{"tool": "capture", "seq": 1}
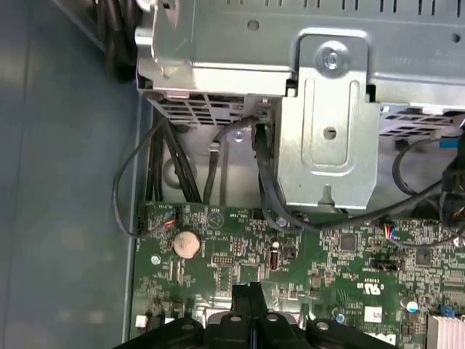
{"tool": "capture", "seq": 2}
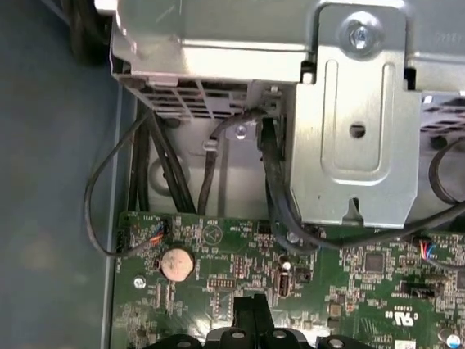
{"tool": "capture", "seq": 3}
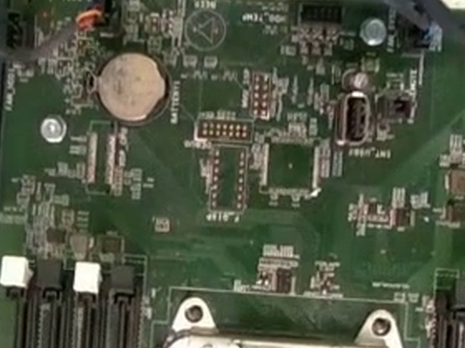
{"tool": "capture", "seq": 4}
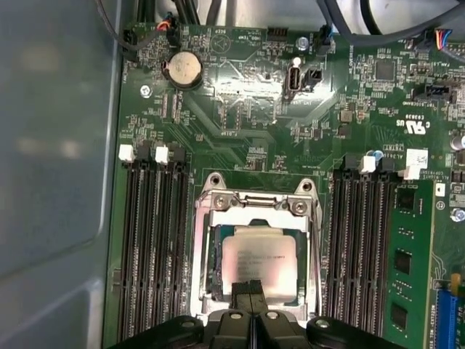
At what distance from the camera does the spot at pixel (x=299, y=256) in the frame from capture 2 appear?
8.0 in

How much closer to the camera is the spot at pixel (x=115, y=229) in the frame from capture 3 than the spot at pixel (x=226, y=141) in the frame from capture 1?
1.3 in

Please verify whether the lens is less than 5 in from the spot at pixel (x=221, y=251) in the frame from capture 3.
No

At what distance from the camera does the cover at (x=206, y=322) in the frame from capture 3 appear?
7.9 in

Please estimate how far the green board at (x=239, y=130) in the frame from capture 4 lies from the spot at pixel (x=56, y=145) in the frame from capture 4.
3.8 in

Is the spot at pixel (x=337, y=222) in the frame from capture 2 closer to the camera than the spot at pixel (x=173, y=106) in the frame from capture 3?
Yes

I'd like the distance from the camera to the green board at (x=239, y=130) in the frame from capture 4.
7.0 in

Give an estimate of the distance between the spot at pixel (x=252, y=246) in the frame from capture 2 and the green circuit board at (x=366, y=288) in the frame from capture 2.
3.0 in

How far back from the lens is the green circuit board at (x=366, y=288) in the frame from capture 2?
7.9 in

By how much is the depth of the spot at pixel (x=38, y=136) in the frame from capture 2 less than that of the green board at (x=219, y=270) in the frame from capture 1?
3.7 in

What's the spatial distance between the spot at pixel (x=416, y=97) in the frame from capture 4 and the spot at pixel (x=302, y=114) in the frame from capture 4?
2.8 in

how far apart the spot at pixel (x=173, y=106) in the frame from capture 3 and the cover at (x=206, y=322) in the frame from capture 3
2.6 in

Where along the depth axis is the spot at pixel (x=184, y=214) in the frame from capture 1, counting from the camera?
8.6 in

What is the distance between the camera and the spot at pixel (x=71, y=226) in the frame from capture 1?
5.5 in

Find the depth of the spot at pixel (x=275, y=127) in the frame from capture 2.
5.7 in

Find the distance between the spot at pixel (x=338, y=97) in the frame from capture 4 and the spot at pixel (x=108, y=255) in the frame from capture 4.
6.7 in

